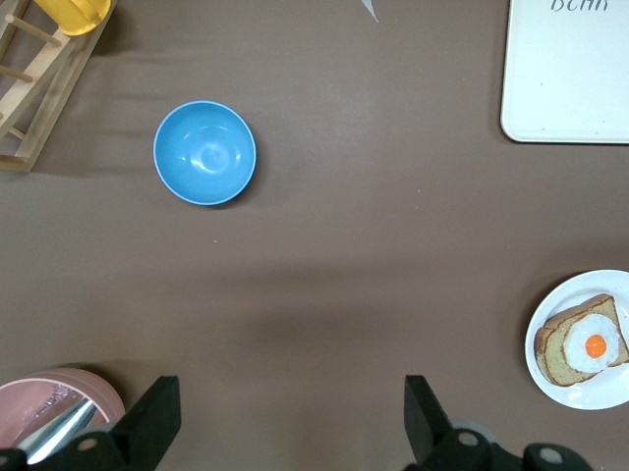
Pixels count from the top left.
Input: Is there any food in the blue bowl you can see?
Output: No, it's empty.
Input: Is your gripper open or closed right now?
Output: Open.
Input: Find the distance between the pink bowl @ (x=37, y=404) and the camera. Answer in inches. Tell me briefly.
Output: Somewhere near 21.8 in.
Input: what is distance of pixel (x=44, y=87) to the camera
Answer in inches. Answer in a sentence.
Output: I'd say 20.4 in.
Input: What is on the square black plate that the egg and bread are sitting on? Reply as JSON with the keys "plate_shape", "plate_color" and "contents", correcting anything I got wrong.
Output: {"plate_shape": "round, not square", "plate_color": "white, not black", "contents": ["sliced bread", "fried egg"]}
